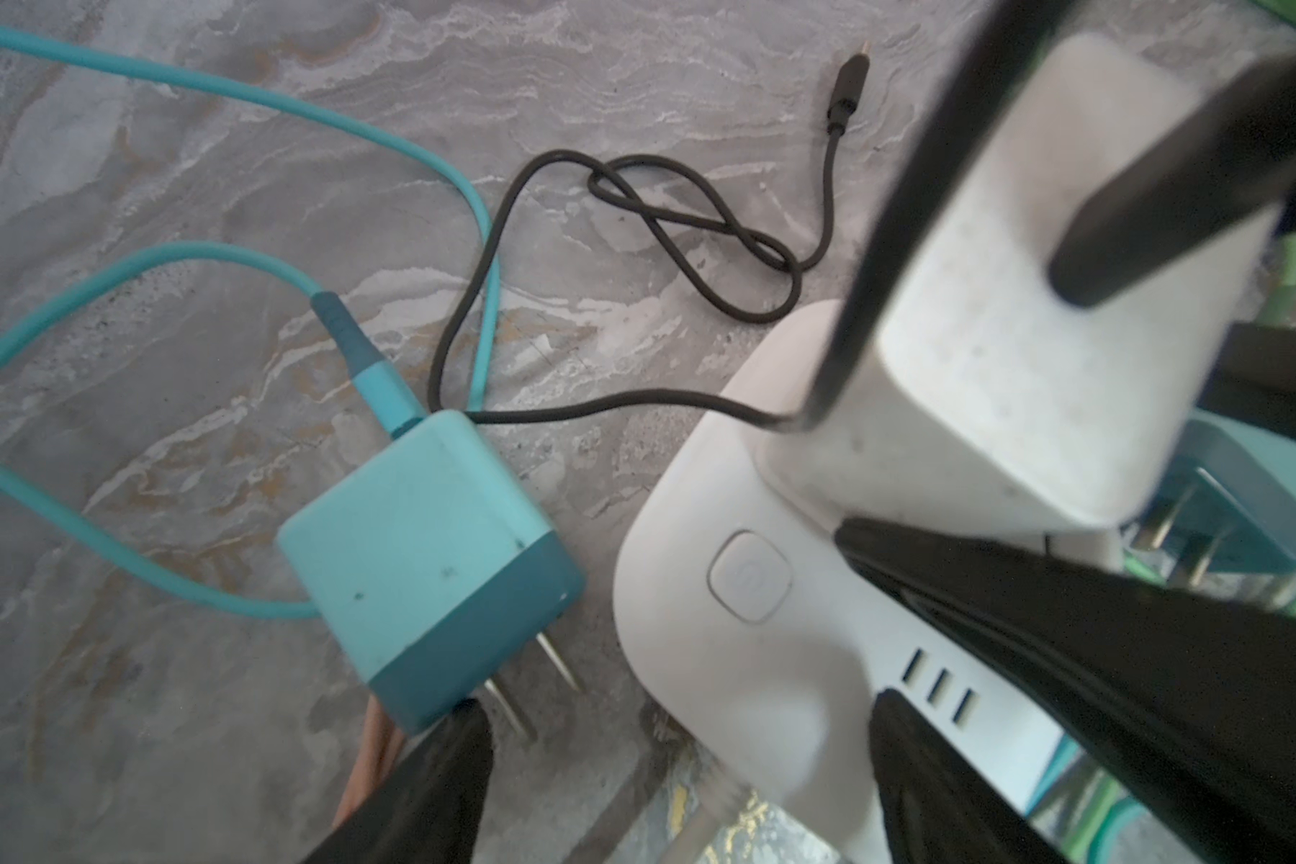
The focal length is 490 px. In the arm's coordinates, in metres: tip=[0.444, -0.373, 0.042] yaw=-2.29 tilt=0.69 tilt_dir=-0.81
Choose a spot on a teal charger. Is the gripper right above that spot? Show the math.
Teal charger: pixel (434, 565)
Going straight down, the gripper lands at: (675, 721)
Offset right in the picture ~ -0.045 m
Offset up in the picture ~ 0.028 m
Picture right, in the arm's axes = (cos(yaw), sin(yaw)) = (cos(-2.29), sin(-2.29)) = (-0.659, -0.752)
Picture up, in the arm's axes = (-sin(yaw), cos(yaw)) = (0.752, -0.659)
Move = offset right * picture right + offset up * picture up = -0.045 * (-0.659, -0.752) + 0.028 * (0.752, -0.659) = (0.051, 0.015) m
Goal = tip + move = (0.444, -0.373) + (0.051, 0.015) = (0.495, -0.358) m
Length of the move = sqrt(0.051**2 + 0.015**2) = 0.053 m
Lined up (within 0.02 m)? 0.053 >= 0.02, so no
